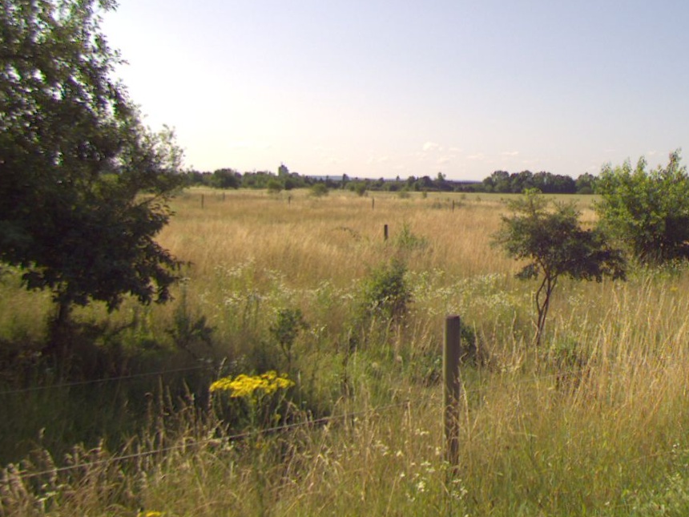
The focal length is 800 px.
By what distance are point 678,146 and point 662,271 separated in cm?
468

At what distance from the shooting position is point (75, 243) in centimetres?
981

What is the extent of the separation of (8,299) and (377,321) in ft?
22.3

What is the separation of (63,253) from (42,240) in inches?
13.5

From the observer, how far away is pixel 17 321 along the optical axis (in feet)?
47.5

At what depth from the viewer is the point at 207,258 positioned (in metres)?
19.8

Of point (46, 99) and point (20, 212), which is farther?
point (46, 99)

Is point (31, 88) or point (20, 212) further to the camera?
point (31, 88)

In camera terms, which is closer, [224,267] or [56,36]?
[56,36]

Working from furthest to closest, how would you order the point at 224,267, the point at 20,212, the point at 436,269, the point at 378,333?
1. the point at 436,269
2. the point at 224,267
3. the point at 378,333
4. the point at 20,212

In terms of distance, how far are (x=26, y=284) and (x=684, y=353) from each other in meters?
9.53

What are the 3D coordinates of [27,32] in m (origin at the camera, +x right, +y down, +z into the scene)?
(-4.26, -2.99, 11.48)

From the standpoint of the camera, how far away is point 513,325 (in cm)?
1321

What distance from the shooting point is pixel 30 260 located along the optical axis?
9.91m

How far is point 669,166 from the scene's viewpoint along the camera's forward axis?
22.8 metres

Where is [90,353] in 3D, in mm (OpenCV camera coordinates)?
(-3305, 1188, 11307)

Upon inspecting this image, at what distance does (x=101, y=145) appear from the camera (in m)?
12.2

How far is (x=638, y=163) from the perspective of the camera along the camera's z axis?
24.0 metres

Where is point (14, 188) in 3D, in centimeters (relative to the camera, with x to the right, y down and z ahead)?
(-405, -87, 1067)

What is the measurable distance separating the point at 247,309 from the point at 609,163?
1546 centimetres

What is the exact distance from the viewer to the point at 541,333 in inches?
465

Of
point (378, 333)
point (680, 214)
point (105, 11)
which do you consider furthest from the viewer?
point (680, 214)

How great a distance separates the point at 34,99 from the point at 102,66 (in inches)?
54.0
